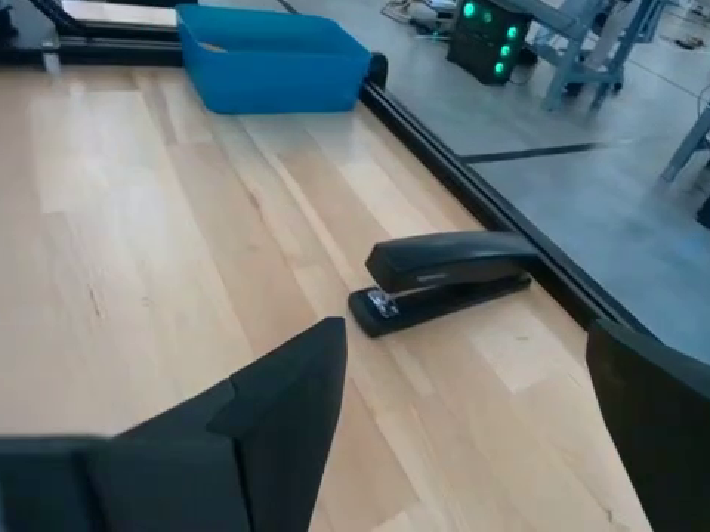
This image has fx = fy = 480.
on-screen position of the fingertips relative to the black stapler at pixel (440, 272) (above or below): Below.
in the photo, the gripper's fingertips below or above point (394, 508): Above.
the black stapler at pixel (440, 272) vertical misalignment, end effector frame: 0.06m down.
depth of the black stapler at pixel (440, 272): 0.32m.
